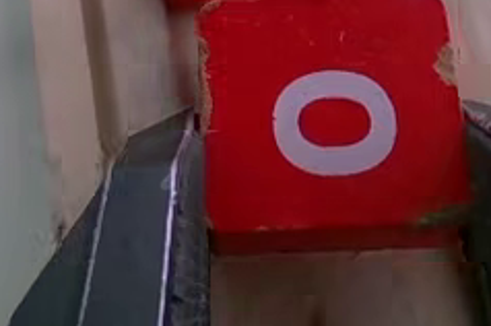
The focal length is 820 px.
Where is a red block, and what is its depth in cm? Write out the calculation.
Position in the image: (331, 108)
Edges: (203, 128), (461, 116)
Apparent span = sqrt((461 - 203)**2 + (128 - 116)**2) = 258 px
Physical span ~ 3.0 cm
Depth = focal length * physical span / apparent span = 820 * 3.0 / 258 = 9.5 cm
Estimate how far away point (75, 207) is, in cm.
10.8
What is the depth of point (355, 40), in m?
0.10
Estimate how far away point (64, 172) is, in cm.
10.9
